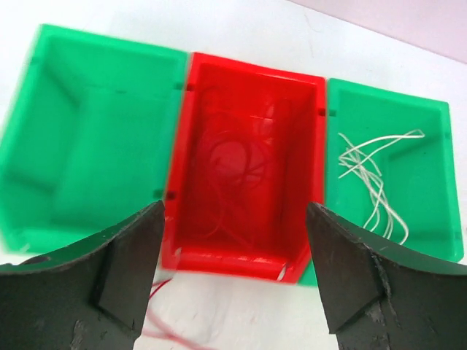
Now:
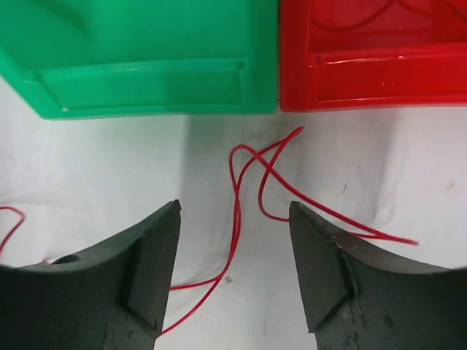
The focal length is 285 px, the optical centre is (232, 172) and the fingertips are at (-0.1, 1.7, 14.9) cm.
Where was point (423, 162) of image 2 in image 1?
[238, 305]
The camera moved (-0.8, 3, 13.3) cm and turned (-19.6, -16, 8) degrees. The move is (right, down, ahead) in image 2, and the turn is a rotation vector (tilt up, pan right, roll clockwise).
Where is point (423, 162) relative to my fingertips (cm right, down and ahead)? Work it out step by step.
Match in image 1: (238, 305)
Lens distortion: small
Corrected for the turn = (238, 305) rotated by (19.6, 16, -8) degrees = (328, 195)
Shift in x = 328 - 423 = -95 px
Pixels from centre = 328 - 232 = 96 px
Depth = (focal length * move right - pixels from centre * move ahead) / shift = (285 * (-0.8) - 96 * 13.3) / (-95) = (-228 - 1276.8) / (-95) = -1504.8 / (-95) = 15.8 cm
Right of the camera ~ 10.8 cm
Down from the camera ~ -0.5 cm
From the fingertips = (right, down, depth) - fingertips = (10.8, -0.5, 15.8) - (-0.1, 1.7, 14.9) = (10.9, -2.2, 0.9) cm
If I closed now, would that point be between the fingertips? no
